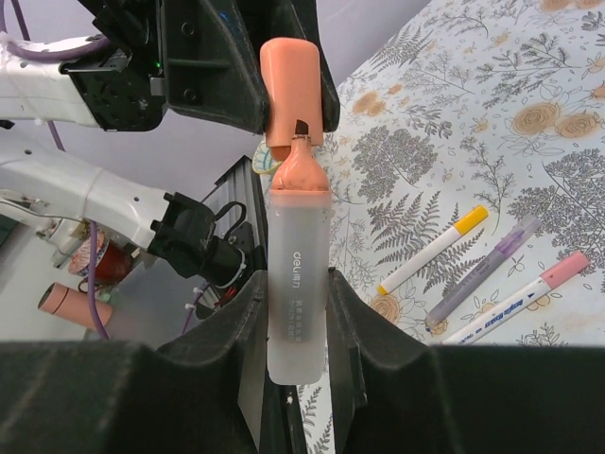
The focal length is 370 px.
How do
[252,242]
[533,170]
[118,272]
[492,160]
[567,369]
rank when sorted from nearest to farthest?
[567,369], [533,170], [492,160], [252,242], [118,272]

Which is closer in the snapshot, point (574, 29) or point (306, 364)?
point (306, 364)

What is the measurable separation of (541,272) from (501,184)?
3.84 inches

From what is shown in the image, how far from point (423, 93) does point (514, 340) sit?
35.0cm

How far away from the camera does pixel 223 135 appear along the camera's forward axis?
749 mm

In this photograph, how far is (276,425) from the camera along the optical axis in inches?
14.42

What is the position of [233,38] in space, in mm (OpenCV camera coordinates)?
(-27, -76, 145)

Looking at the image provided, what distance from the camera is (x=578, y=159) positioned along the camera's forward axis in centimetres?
30.3

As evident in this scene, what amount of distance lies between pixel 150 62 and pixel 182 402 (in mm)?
284

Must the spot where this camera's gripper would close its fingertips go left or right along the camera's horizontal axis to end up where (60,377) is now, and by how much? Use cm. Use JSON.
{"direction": "left", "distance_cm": 2.0}

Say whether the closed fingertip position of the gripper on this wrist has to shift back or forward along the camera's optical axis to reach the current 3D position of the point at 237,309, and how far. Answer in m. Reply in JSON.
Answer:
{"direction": "back", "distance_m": 0.049}

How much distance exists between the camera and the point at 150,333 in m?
0.657

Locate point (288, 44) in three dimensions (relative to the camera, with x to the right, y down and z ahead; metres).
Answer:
(-0.005, -0.067, 0.133)

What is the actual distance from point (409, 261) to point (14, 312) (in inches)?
95.97

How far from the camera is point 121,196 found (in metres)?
0.443

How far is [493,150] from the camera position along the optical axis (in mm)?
364

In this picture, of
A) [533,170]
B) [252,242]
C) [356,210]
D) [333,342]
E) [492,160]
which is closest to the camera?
[333,342]

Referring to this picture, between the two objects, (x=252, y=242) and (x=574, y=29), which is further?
(x=252, y=242)

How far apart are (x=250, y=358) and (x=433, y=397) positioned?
0.057 m

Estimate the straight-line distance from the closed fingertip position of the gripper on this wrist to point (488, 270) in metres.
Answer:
0.211

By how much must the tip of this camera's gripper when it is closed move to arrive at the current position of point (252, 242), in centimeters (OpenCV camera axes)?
(-7.7, -0.1, 43.8)

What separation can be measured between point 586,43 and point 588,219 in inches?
8.05

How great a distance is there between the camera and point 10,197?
3.929 feet

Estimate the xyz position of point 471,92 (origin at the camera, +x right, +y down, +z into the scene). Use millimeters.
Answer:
(198, -163, 433)

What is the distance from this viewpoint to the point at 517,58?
0.412m

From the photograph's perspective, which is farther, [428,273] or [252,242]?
[252,242]

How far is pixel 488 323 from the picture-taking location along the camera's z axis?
274 millimetres
